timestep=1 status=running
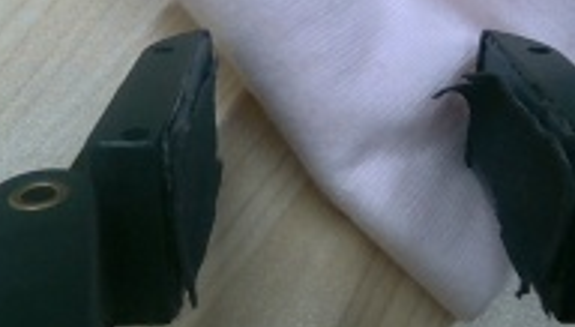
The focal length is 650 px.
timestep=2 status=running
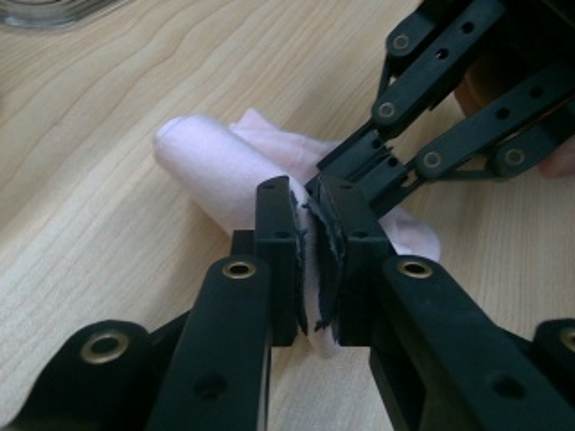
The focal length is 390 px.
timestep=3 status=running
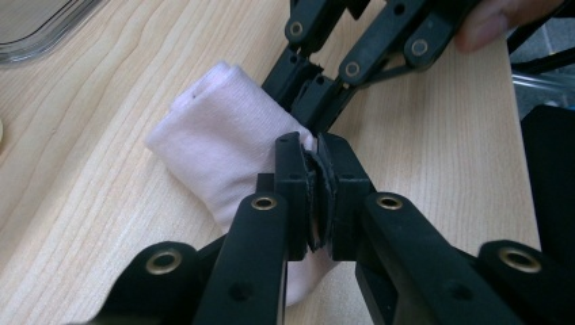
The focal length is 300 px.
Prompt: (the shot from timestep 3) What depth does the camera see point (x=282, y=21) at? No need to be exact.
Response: 199 mm.

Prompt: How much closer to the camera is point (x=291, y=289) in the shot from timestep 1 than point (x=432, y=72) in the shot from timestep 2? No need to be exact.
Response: 22 mm.

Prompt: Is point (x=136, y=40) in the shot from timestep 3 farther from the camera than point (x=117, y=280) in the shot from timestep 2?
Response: Yep.

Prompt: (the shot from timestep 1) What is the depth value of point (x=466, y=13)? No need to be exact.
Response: 97 mm.

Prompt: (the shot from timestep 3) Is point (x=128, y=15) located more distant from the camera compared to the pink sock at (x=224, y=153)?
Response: Yep.

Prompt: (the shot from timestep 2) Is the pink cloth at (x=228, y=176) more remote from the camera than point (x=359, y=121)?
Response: Nope.

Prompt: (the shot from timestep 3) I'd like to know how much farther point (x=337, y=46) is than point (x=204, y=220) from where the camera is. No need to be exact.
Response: 57 mm.

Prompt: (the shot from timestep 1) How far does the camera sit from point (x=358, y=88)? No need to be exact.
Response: 91 mm.

